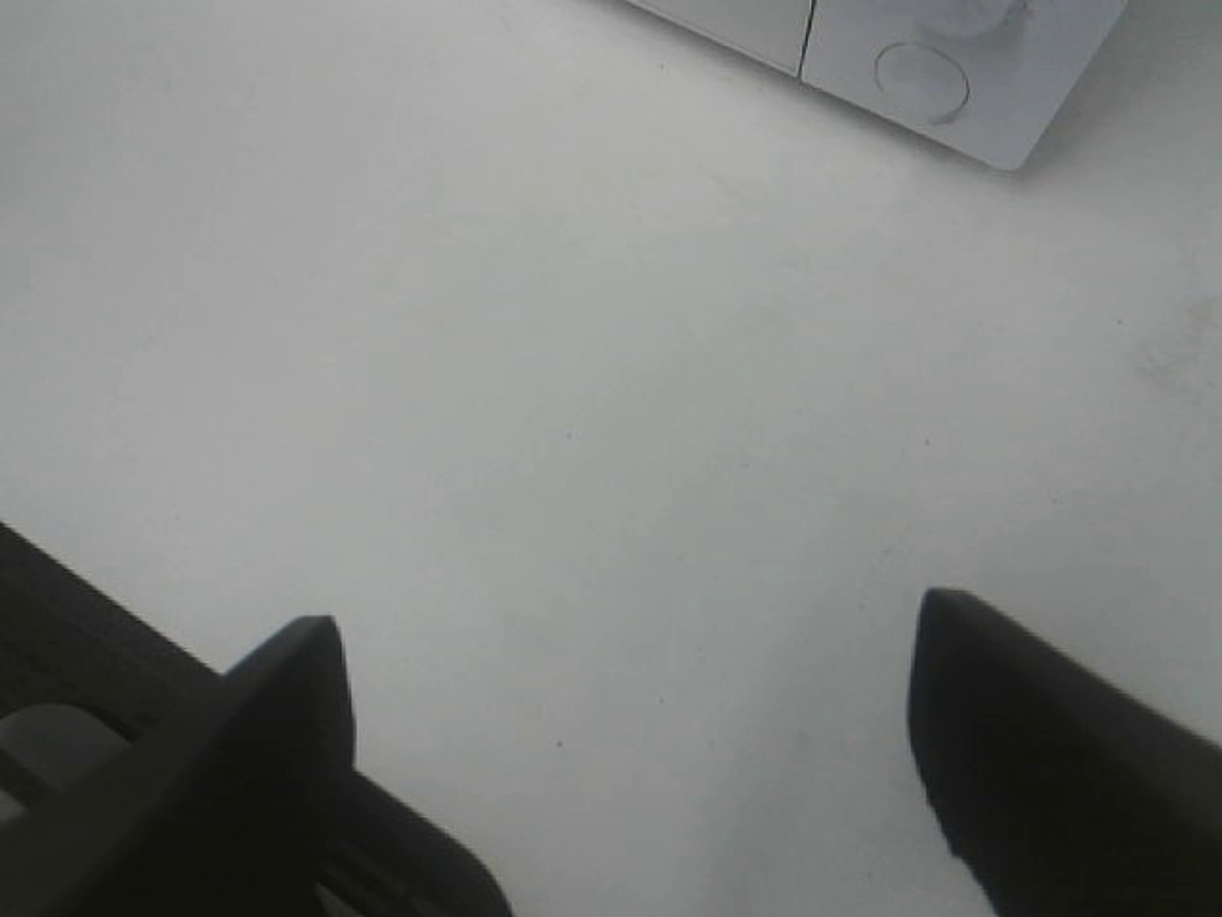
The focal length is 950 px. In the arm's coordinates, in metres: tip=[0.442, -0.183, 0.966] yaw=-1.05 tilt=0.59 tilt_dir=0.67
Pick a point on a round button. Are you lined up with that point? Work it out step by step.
Round button: at (919, 77)
Spot straight below the gripper: (654, 645)
Gap right in the image ~ 0.096 m
Gap up in the image ~ 0.200 m
Image right, in the arm's axes = (cos(yaw), sin(yaw)) = (cos(-1.05), sin(-1.05)) = (0.498, -0.867)
Image up, in the arm's axes = (-sin(yaw), cos(yaw)) = (0.867, 0.498)
Move = gap right * image right + gap up * image up = 0.096 * (0.498, -0.867) + 0.200 * (0.867, 0.498) = (0.221, 0.016) m
Target = tip + move = (0.442, -0.183) + (0.221, 0.016) = (0.663, -0.167) m
Distance to move = sqrt(0.221**2 + 0.016**2) = 0.222 m
Lined up (within 0.02 m)? 0.222 >= 0.02, so no
